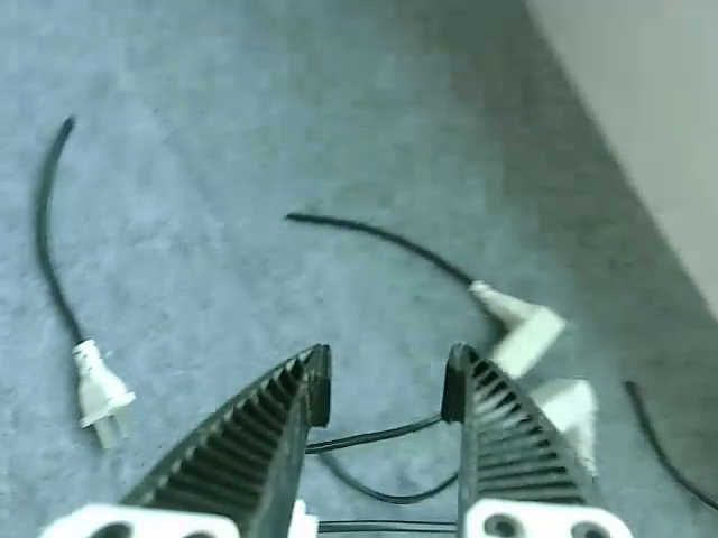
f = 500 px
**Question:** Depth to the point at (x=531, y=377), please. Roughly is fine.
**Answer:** 13 in

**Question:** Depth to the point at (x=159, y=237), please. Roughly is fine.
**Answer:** 11 in

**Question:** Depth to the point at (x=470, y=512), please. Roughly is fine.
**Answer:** 3 in

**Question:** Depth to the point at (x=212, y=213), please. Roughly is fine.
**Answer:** 12 in

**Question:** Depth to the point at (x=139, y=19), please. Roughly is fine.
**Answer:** 12 in

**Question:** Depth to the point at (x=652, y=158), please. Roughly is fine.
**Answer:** 14 in

